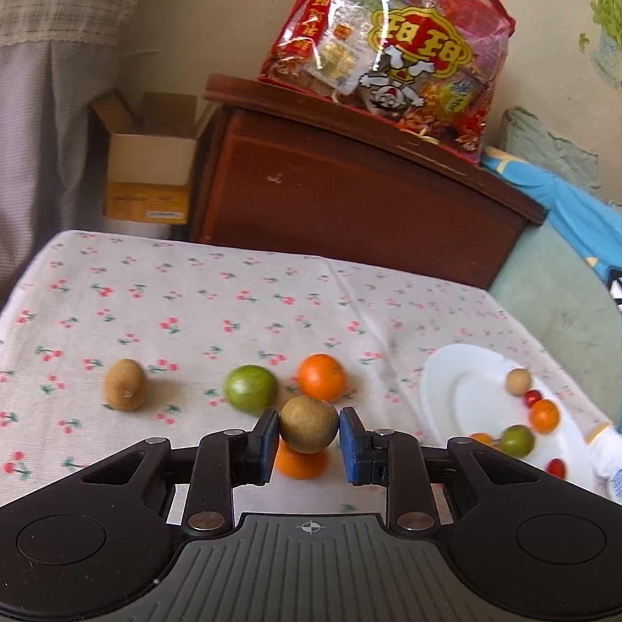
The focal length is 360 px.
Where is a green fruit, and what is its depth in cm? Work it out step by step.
Location: (250, 389)
Edges: (225, 379), (277, 398)
Span in pixels = sqrt((277 - 225)^2 + (398 - 379)^2) = 55 px
Physical span: about 3.2 cm
Distance = focal length * physical span / span in pixels = 360 * 3.2 / 55 = 20.9 cm
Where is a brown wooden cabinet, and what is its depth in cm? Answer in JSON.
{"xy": [350, 192], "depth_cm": 38.3}
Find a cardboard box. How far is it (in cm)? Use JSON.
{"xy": [149, 177], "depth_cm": 42.6}
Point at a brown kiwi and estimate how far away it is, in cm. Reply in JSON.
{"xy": [309, 424], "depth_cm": 14.0}
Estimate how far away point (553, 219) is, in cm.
43.1
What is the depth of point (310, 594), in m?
0.04
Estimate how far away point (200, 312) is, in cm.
26.5
